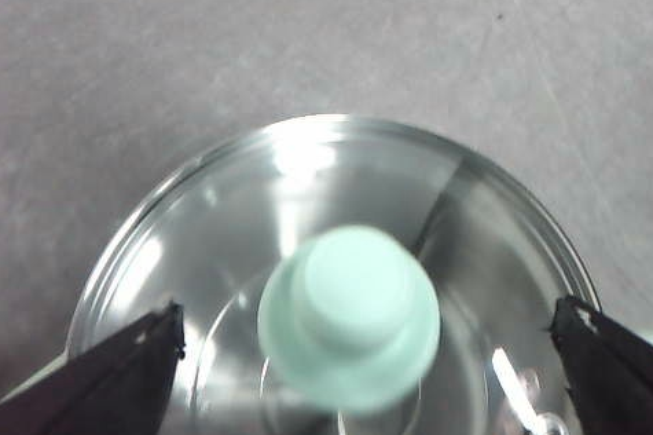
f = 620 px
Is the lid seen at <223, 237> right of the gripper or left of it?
left

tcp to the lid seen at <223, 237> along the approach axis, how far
around 8.9 cm

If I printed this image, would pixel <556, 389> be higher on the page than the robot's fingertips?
no

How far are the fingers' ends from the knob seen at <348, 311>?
around 2.7 cm

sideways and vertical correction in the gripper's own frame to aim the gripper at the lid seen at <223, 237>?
left 5.2 cm, down 2.7 cm

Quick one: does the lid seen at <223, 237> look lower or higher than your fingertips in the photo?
higher

